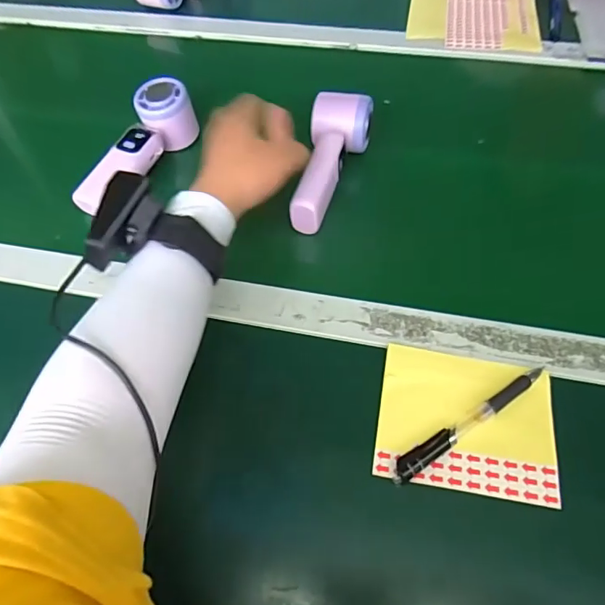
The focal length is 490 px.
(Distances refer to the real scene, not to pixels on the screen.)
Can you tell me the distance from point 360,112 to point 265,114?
4.43 inches

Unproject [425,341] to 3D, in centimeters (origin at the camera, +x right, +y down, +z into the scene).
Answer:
(9.8, 3.1, 38.8)

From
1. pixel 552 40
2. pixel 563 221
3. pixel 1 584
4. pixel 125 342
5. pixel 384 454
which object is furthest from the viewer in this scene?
pixel 563 221

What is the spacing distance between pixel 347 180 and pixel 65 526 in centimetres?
79.4

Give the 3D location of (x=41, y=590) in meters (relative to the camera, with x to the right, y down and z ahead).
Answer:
(-0.092, 0.102, 0.173)

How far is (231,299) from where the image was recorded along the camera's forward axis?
1.373ft

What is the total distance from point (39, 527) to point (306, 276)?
745mm

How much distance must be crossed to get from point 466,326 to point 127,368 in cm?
26.1

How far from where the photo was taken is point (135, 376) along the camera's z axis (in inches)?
11.19

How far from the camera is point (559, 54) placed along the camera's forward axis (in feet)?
2.007

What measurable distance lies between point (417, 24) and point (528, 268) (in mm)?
385

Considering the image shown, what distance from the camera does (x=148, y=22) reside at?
70.2cm

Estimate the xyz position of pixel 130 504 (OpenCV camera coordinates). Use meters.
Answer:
(-0.093, 0.110, 0.265)

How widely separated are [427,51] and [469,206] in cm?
27.0

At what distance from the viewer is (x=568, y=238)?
0.697 meters

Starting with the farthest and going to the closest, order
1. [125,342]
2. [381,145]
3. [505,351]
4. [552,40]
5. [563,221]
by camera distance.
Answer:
1. [381,145]
2. [563,221]
3. [552,40]
4. [505,351]
5. [125,342]

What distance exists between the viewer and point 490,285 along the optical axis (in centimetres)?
78.6

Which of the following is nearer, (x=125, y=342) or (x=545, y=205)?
(x=125, y=342)

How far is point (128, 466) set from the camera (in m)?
0.269

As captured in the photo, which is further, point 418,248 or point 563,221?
point 418,248

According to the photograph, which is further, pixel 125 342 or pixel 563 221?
pixel 563 221

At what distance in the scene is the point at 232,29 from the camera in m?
0.701

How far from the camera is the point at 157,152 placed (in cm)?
50.7
